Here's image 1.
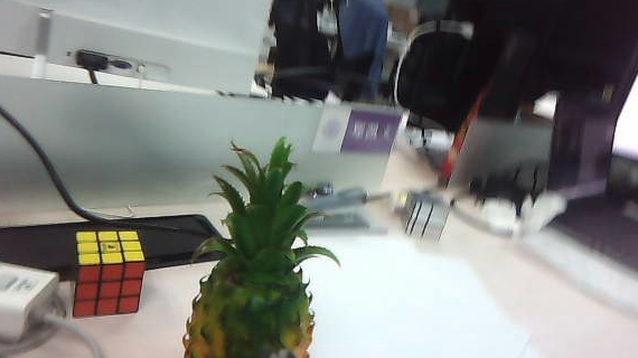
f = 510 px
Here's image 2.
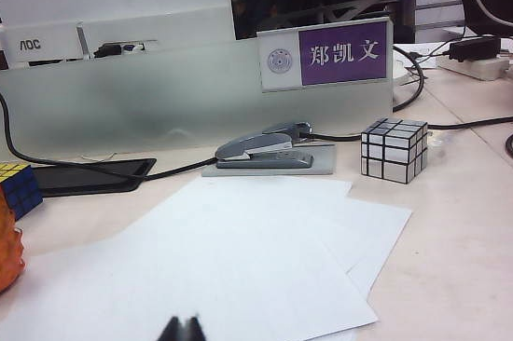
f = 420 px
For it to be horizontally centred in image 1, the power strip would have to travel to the right.
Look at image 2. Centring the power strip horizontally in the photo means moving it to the left.
